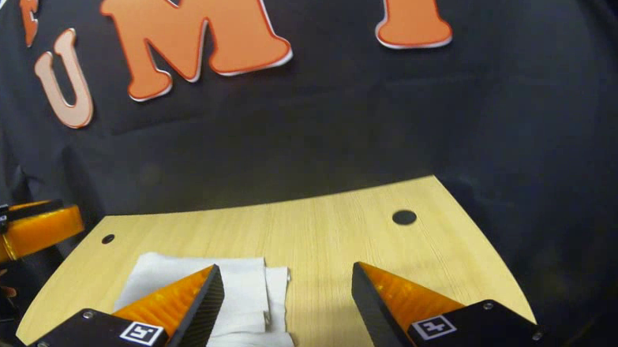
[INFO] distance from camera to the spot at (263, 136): 507 millimetres
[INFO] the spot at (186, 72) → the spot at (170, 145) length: 200 millimetres
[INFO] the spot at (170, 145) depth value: 508 millimetres
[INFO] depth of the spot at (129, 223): 635 millimetres
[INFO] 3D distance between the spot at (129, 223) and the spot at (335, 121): 702 millimetres
